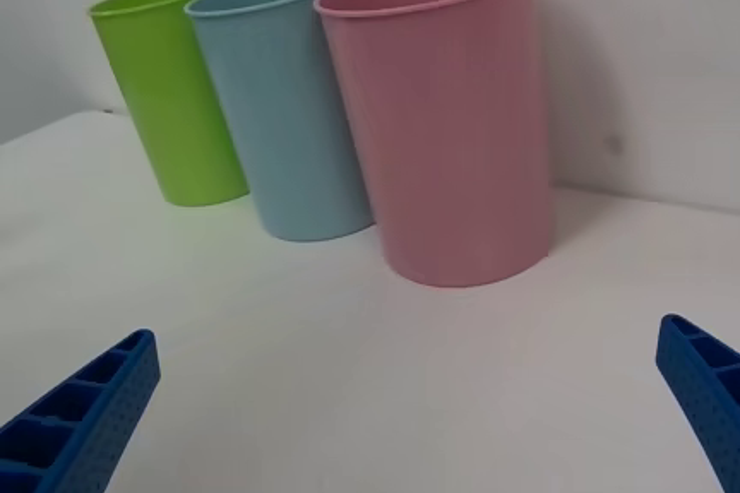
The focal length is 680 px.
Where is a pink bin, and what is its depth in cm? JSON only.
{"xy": [444, 96], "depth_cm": 45.1}
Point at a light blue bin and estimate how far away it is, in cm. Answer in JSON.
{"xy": [273, 72], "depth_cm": 54.9}
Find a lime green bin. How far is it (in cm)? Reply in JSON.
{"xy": [155, 57], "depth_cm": 66.0}
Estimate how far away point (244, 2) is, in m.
0.656
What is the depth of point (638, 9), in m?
0.522
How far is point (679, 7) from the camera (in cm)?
50.3
